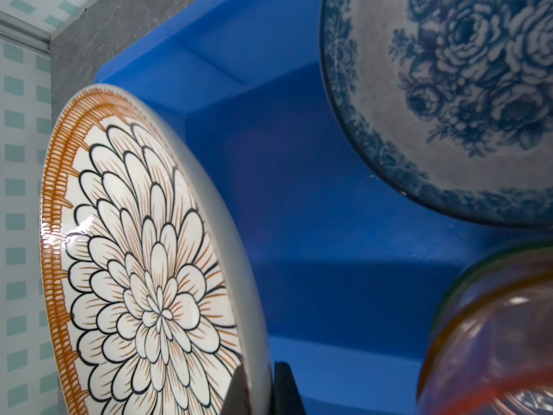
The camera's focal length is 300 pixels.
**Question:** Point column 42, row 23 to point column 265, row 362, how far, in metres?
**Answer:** Estimated: 0.737 metres.

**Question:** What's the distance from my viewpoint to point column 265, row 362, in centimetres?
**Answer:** Approximately 7.5 centimetres.

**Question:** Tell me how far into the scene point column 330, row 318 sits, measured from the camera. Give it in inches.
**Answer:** Maybe 9.2 inches.

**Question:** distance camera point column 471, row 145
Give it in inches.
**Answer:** 4.7 inches or so.

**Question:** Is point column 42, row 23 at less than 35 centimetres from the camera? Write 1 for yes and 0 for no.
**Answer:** 0

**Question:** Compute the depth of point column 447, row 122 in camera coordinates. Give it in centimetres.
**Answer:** Approximately 12.5 centimetres.

